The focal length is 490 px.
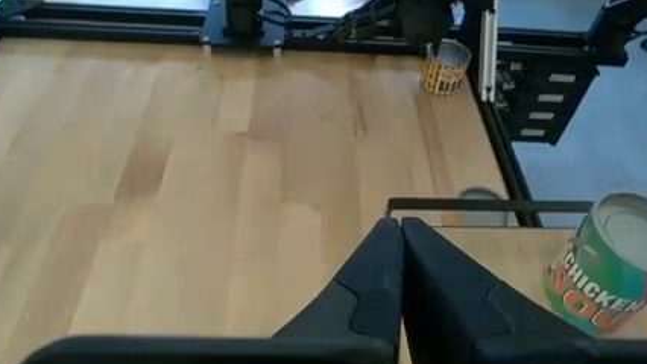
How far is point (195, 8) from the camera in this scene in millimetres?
817

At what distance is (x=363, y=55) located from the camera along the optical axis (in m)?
0.785

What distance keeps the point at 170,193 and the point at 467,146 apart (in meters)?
0.387

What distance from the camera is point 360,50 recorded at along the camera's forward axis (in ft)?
2.584

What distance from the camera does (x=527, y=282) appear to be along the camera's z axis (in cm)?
36.2

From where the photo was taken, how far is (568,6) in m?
2.749

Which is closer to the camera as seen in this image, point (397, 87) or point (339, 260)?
point (339, 260)

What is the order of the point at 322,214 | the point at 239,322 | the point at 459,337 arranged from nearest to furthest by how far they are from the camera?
the point at 459,337 → the point at 239,322 → the point at 322,214

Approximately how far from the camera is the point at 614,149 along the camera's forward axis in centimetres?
191.7

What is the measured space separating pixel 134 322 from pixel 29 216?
0.185 metres

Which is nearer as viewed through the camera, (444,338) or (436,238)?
(444,338)

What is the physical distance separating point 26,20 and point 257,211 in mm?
511

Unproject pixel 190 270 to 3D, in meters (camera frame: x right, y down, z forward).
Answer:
(-0.136, 0.091, 0.518)

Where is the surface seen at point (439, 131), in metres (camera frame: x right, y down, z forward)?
(0.163, -0.071, 0.679)

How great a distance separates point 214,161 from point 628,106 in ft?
7.004

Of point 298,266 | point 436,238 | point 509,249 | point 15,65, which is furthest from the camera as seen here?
point 15,65

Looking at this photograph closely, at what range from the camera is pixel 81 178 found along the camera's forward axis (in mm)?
589

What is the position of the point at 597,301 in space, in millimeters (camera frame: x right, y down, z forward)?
(179, 78, 314)

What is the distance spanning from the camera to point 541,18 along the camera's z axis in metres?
2.633

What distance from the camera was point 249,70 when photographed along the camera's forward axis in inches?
29.19

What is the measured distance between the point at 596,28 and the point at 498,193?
41.0 centimetres

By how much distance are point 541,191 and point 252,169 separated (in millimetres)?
1433

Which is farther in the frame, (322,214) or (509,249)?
(322,214)
